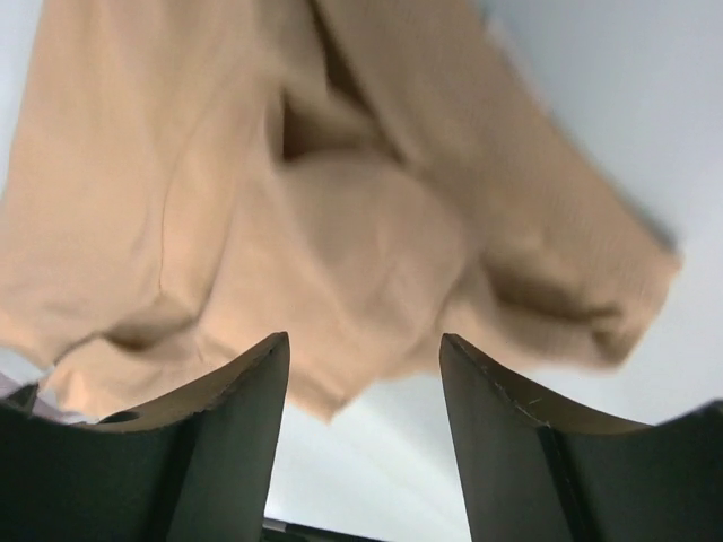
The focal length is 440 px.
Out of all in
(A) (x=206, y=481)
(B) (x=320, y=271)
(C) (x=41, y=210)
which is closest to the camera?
(A) (x=206, y=481)

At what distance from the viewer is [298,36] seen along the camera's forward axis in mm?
136

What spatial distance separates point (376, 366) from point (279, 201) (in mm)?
112

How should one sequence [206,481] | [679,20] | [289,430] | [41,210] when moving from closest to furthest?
1. [206,481]
2. [679,20]
3. [41,210]
4. [289,430]

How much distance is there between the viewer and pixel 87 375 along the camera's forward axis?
0.532m

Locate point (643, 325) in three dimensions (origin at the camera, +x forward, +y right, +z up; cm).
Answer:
(15.9, 10.1, -1.9)

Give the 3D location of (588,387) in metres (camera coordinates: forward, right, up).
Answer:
(0.207, 0.104, -0.054)

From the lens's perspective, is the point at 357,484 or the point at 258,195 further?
the point at 357,484

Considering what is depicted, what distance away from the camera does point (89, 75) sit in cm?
18.4

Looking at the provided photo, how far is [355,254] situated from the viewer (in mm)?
195

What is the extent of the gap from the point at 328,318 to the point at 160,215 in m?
0.105

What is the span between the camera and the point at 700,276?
0.146m

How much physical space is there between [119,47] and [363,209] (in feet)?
0.369

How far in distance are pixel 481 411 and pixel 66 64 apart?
0.701ft

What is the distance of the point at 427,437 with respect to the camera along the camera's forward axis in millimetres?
307

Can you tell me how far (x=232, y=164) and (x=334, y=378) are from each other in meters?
0.142

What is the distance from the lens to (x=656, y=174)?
0.129 meters

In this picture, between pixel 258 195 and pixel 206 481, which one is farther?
pixel 258 195

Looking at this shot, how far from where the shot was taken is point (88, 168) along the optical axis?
0.767 ft

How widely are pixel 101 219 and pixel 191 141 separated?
11.8cm

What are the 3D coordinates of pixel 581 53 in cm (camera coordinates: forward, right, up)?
(11.5, 5.7, 5.8)

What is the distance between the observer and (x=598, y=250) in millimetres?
148
